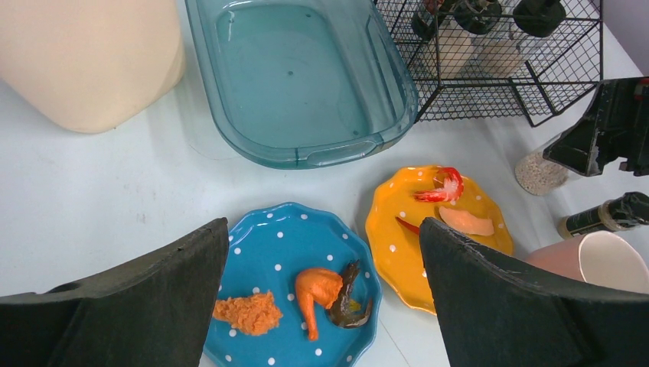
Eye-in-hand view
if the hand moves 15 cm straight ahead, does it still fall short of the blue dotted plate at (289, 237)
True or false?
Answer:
False.
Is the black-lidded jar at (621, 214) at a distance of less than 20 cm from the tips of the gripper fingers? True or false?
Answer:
False.
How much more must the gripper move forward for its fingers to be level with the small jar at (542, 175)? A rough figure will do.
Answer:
22 cm.
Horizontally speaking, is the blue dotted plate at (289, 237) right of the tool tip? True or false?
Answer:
False.
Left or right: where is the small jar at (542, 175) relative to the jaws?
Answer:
Right.
